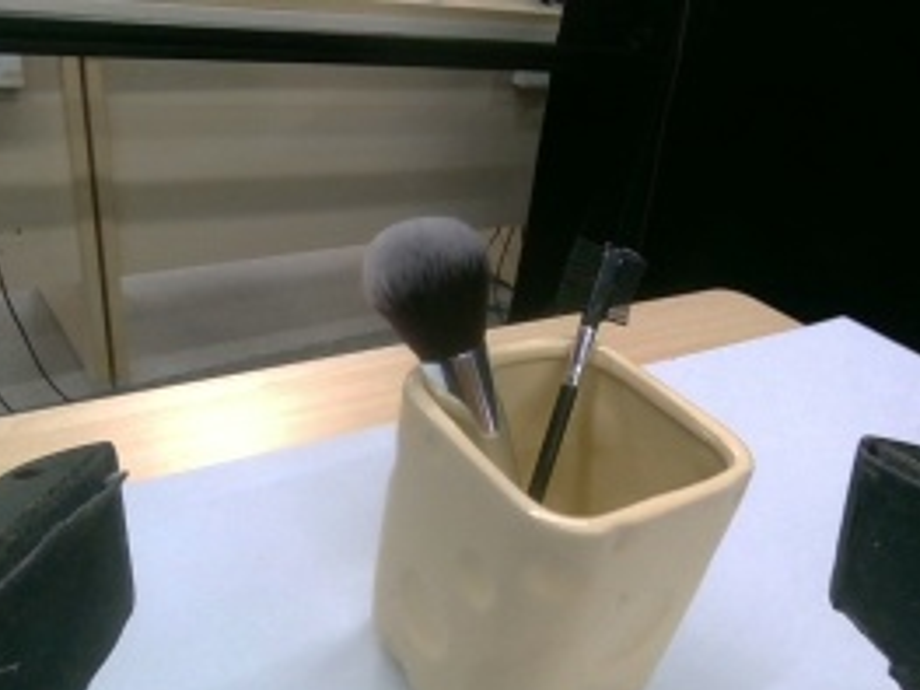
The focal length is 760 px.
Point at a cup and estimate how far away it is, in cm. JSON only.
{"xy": [547, 548], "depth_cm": 18.0}
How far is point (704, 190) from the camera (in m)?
1.313
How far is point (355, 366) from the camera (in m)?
0.473
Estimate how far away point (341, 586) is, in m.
0.294
